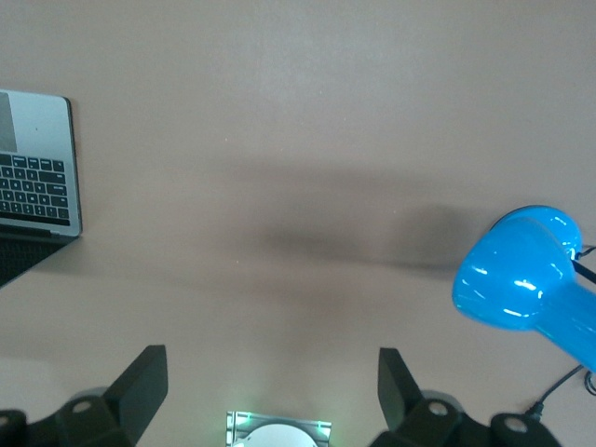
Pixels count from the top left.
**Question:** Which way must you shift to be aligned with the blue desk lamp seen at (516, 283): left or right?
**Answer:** Going by the photo, right.

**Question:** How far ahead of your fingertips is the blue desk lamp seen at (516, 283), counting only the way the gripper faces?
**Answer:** 14.0 centimeters along the approach axis.

